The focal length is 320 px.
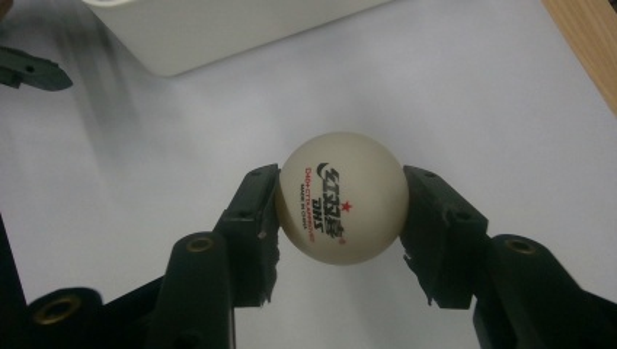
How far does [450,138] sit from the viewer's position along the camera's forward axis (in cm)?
27.1

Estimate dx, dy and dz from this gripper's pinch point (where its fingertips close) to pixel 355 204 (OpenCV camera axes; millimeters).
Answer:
(3, 1, -31)

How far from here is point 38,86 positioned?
16.2 centimetres

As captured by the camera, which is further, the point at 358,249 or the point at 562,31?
the point at 562,31

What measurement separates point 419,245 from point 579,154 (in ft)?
0.950

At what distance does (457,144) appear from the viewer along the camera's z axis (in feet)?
0.888

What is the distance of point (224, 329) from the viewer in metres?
0.049

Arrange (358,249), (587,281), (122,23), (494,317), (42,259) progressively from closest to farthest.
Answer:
1. (494,317)
2. (358,249)
3. (122,23)
4. (42,259)
5. (587,281)

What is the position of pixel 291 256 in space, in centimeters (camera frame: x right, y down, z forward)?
(-1.2, 6.3, 24.1)

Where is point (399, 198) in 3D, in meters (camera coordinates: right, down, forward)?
(0.025, 0.007, 0.087)

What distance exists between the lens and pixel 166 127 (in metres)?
0.253

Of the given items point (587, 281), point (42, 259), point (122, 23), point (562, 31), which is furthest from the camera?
point (562, 31)

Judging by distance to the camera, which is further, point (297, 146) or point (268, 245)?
point (297, 146)

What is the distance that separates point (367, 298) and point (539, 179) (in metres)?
0.181

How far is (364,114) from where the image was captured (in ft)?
0.882

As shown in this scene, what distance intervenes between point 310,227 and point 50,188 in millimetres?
248

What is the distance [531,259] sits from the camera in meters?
0.064

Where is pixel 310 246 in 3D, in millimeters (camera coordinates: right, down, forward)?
(1, 20, 87)

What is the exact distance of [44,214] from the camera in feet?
0.765

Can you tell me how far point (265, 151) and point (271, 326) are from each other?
13.2cm

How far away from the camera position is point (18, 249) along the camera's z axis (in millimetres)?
228

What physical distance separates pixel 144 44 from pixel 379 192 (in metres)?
0.195

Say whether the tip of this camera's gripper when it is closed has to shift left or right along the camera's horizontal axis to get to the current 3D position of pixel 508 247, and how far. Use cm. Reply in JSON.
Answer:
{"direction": "right", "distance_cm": 3.4}

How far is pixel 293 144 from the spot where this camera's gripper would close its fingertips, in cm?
15.1

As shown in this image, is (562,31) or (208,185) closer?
(208,185)

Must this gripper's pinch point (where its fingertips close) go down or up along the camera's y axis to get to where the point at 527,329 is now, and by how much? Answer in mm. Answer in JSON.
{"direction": "down", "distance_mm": 18}
